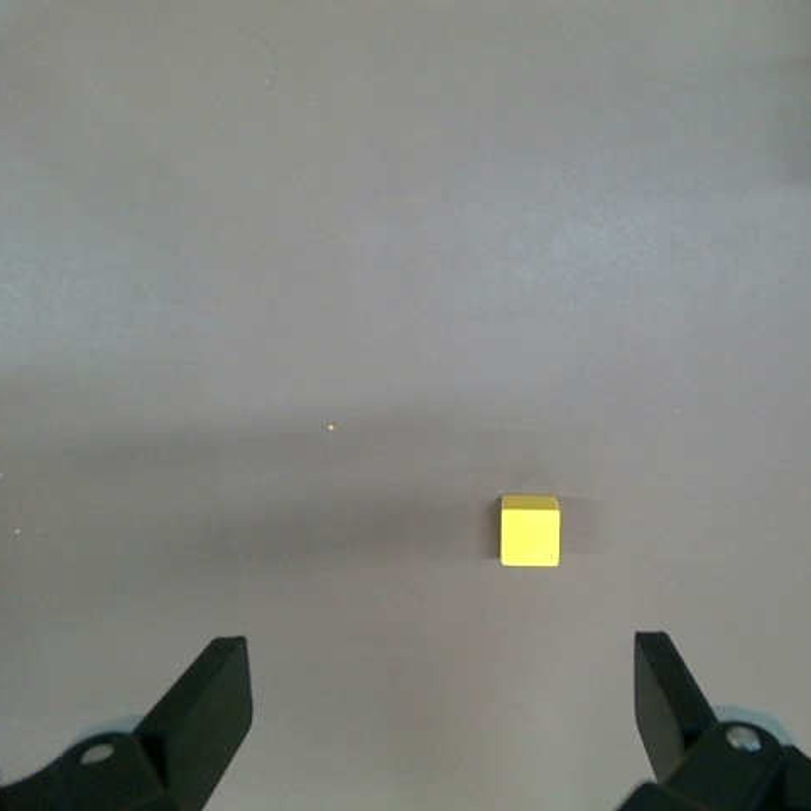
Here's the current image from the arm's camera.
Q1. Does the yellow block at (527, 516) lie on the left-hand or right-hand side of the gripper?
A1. right

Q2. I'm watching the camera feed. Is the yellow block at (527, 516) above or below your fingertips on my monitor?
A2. above

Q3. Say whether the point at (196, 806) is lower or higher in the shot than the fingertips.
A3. lower

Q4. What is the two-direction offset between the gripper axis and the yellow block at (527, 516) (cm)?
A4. 5.0 cm right and 7.6 cm down

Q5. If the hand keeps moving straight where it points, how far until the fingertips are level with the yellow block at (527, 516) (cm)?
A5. 38.3 cm

